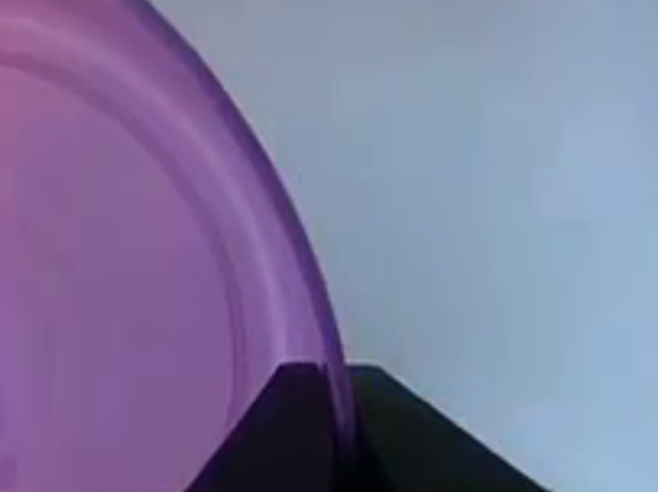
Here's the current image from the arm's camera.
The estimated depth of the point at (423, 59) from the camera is 7.6 inches.
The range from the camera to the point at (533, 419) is 8.2 inches.
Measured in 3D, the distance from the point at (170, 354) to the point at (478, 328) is 3.6 inches.
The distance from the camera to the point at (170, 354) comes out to 5.1 inches.
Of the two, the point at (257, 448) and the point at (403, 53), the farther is the point at (403, 53).
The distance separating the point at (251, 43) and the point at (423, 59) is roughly 1.3 inches.
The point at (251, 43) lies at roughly 7.2 inches from the camera.
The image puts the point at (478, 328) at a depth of 8.2 inches.
